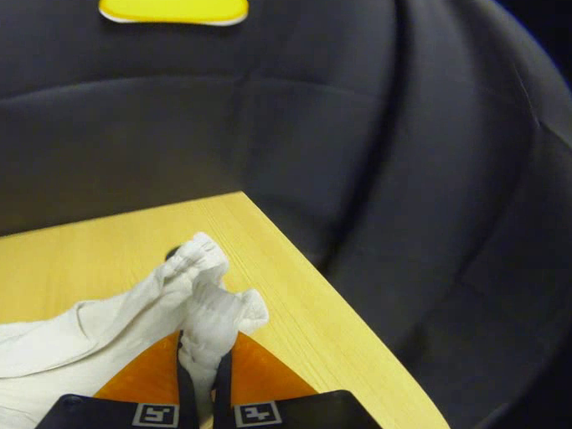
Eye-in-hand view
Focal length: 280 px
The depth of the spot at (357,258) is 49.8 cm.
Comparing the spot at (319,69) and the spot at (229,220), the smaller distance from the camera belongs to the spot at (319,69).
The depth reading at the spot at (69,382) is 12.2 cm.
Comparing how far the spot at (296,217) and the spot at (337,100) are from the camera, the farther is the spot at (296,217).
